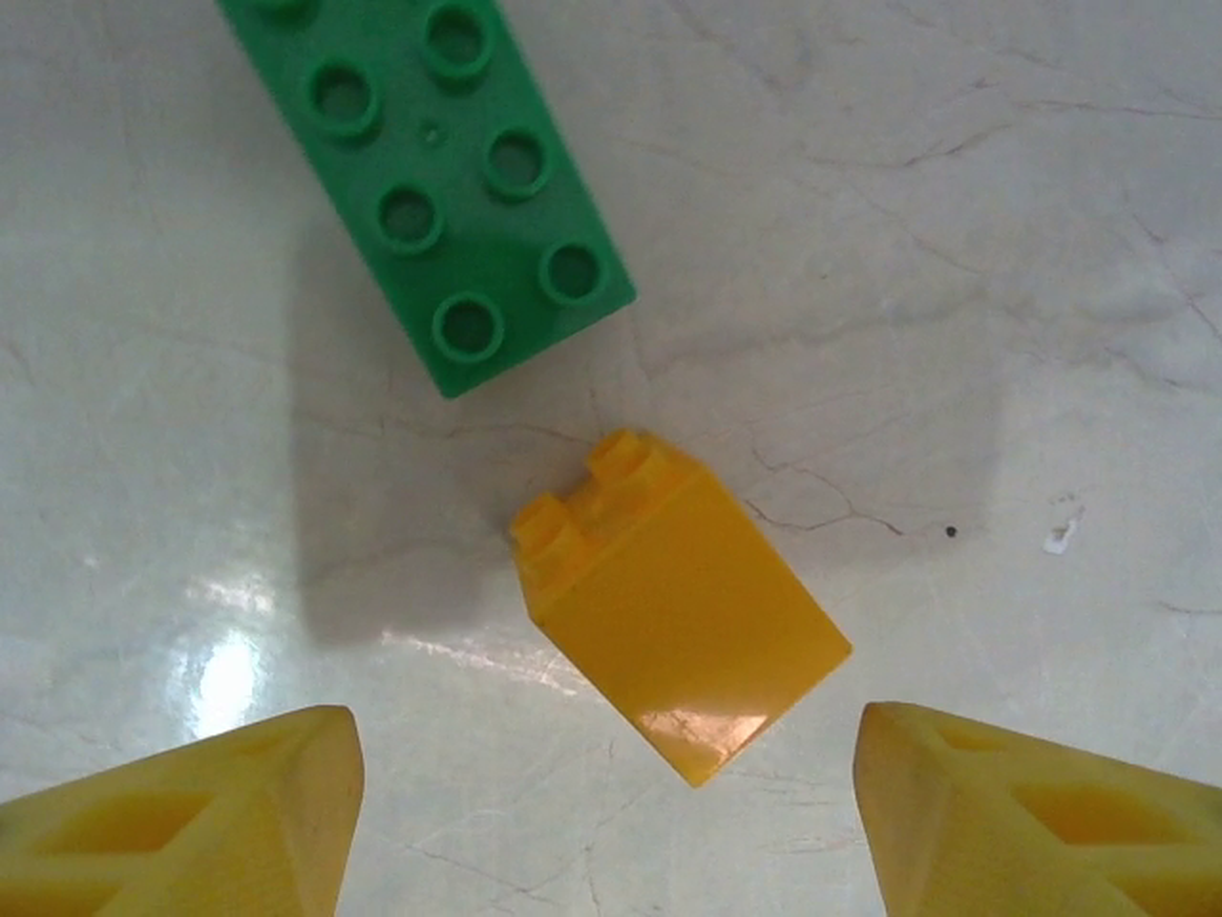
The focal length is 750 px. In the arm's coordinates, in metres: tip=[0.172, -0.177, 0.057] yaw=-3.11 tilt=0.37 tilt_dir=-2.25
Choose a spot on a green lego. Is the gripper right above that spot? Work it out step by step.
Green lego: pixel (413, 106)
Going straight down, the gripper lands at: (586, 703)
Offset right in the image ≈ -0.019 m
Offset up in the image ≈ 0.080 m
Image right, in the arm's axes = (cos(yaw), sin(yaw)) = (cos(-3.11), sin(-3.11)) = (-1.000, -0.032)
Image up, in the arm's axes = (-sin(yaw), cos(yaw)) = (0.032, -1.000)
Move = offset right × image right + offset up × image up = -0.019 × (-1.000, -0.032) + 0.080 × (0.032, -1.000) = (0.022, -0.079) m
New position = tip + move = (0.172, -0.177) + (0.022, -0.079) = (0.194, -0.256) m
Distance to move = √(0.022² + (-0.079)²) = 0.082 m
Lined up (within 0.02 m)? 0.082 ≥ 0.02, so no
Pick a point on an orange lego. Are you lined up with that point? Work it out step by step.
Orange lego: pixel (655, 583)
Going straight down, the gripper lands at: (586, 703)
Offset right in the image ≈ 0.010 m
Offset up in the image ≈ 0.017 m
Image right, in the arm's axes = (cos(yaw), sin(yaw)) = (cos(-3.11), sin(-3.11)) = (-1.000, -0.032)
Image up, in the arm's axes = (-sin(yaw), cos(yaw)) = (0.032, -1.000)
Move = offset right × image right + offset up × image up = 0.010 × (-1.000, -0.032) + 0.017 × (0.032, -1.000) = (-0.009, -0.017) m
New position = tip + move = (0.172, -0.177) + (-0.009, -0.017) = (0.163, -0.194) m
Distance to move = √((-0.009)² + (-0.017)²) = 0.019 m
Lined up (within 0.02 m)? 0.019 < 0.02, so yes
